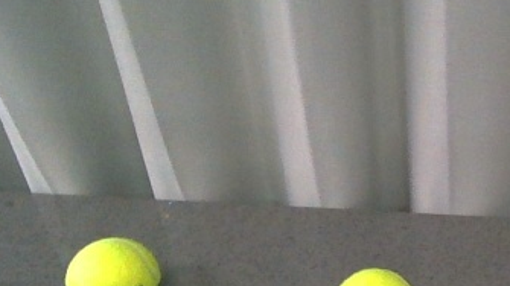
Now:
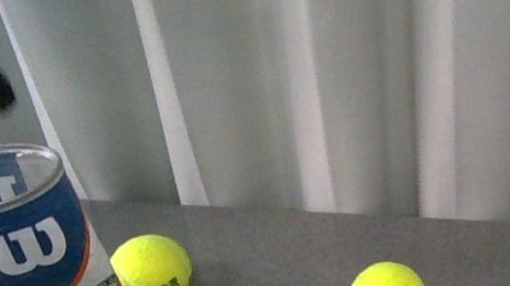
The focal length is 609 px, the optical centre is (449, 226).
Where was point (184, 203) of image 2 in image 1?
[158, 196]
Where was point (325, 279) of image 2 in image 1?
[307, 282]
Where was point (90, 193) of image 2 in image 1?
[55, 188]
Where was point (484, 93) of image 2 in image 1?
[480, 81]
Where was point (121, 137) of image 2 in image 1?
[87, 128]
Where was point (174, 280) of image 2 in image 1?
out of view
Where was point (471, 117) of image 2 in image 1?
[465, 107]
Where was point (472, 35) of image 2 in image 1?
[467, 17]
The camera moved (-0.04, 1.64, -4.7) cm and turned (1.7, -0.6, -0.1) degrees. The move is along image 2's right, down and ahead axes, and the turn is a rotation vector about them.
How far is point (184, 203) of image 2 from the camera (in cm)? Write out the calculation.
Match in image 1: (158, 196)
Lens distortion: small
Without the rotation = (158, 196) rotated by (-1.7, 0.6, 0.1) degrees = (166, 214)
Parallax in x = 166 - 184 = -18 px
Pixels from centre = 166 - 449 = -283 px
Depth = (focal length * move right - pixels from centre * move ahead) / parallax = (609 * (-0.04) - (-283) * (-4.7)) / (-18) = (-24.36 - 1330.1) / (-18) = -1354.46 / (-18) = 75.2 cm
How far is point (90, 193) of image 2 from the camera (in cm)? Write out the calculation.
Match in image 1: (55, 188)
Lens distortion: too large to triangulate
Depth by eye: about 74.5 cm
